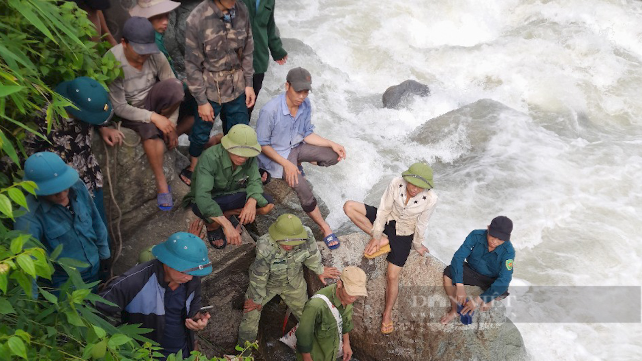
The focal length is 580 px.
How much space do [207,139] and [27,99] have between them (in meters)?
2.14

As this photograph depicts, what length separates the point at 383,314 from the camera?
5906 millimetres

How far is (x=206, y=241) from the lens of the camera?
18.4ft

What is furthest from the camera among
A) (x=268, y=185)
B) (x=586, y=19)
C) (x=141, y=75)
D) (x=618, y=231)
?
(x=586, y=19)

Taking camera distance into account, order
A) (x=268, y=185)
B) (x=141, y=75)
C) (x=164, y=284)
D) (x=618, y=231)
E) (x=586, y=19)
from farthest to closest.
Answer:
(x=586, y=19), (x=618, y=231), (x=268, y=185), (x=141, y=75), (x=164, y=284)

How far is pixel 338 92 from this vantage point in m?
11.7

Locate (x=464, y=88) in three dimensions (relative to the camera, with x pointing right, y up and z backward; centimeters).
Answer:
(305, 195, -1237)

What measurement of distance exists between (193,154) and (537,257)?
201 inches

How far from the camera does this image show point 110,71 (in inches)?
194

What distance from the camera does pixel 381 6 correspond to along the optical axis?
47.8ft

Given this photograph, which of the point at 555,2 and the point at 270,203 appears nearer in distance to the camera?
the point at 270,203

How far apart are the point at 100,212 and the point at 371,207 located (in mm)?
2752

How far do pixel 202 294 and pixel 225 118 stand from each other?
180 centimetres

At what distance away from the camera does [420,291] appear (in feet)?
19.7

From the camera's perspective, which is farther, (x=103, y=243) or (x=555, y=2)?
(x=555, y=2)

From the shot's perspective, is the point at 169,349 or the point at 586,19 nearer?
the point at 169,349

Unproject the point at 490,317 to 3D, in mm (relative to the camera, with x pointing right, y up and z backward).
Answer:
(1705, -1372, -5859)

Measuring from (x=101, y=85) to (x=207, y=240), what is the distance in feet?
5.86

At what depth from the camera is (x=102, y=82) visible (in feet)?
15.9

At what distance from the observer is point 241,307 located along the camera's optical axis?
6039 millimetres

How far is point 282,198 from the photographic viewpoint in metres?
6.44

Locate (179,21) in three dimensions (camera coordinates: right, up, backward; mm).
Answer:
(-2324, 2611, -9570)

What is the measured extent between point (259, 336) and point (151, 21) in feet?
11.1
